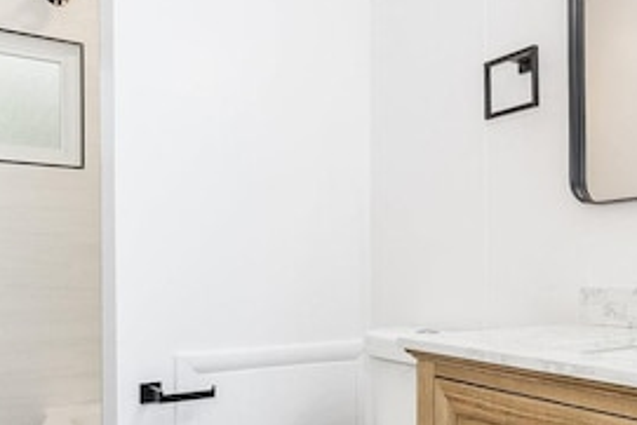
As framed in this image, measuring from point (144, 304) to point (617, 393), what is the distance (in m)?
1.34

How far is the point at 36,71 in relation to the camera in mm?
3413

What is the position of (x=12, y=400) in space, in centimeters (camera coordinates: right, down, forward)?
(-131, 84, 315)

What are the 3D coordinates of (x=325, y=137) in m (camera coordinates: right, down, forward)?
(0.04, -0.23, 2.16)

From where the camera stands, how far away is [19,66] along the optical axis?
3386mm

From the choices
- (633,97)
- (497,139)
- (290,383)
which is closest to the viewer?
(633,97)

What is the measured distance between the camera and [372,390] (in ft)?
5.64

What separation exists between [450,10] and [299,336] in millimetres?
1051

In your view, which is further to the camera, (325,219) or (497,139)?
(325,219)

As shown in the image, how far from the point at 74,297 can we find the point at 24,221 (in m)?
0.40

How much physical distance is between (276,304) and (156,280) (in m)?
0.35

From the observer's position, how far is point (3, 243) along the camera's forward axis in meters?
3.20

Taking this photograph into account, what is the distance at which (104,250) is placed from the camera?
188cm

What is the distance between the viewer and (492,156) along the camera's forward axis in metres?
1.70

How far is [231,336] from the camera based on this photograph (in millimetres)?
1953

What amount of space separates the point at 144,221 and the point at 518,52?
106 centimetres

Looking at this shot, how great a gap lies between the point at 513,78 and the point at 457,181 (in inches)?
12.9

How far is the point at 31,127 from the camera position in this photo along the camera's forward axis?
3377mm

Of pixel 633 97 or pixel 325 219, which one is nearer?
pixel 633 97

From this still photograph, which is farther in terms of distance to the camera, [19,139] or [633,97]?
[19,139]

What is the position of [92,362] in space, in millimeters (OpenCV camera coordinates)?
(-1026, 715, 3297)

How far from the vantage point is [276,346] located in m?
2.00

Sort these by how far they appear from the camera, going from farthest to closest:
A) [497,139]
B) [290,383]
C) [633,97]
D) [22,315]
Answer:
1. [22,315]
2. [290,383]
3. [497,139]
4. [633,97]
